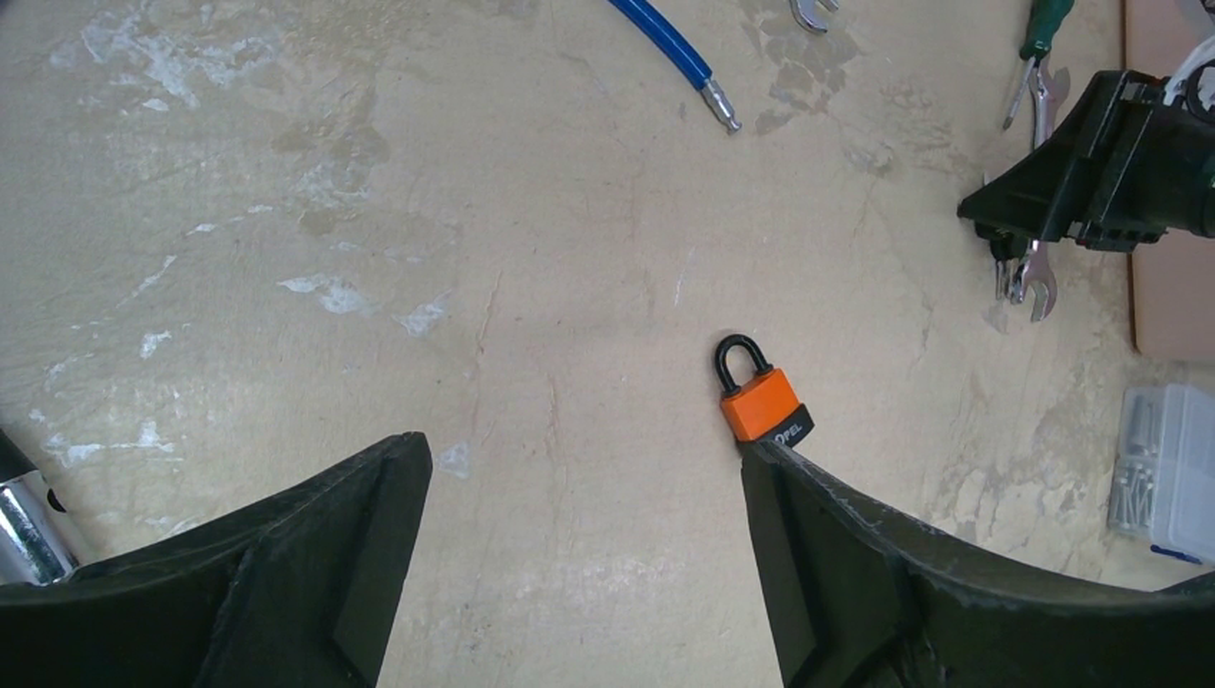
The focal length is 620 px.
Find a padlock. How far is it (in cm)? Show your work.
Position in the image: (765, 412)
Endpoints: (724, 414), (784, 375)
Span in the image = sqrt((784 - 724)^2 + (414 - 375)^2) = 72 px
Real span ≈ 4.3 cm
Distance from the camera = focal length * real span / span in the image = 620 * 4.3 / 72 = 37.0 cm
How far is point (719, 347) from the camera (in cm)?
35.5
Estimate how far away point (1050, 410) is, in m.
0.495
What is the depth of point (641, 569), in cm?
33.5
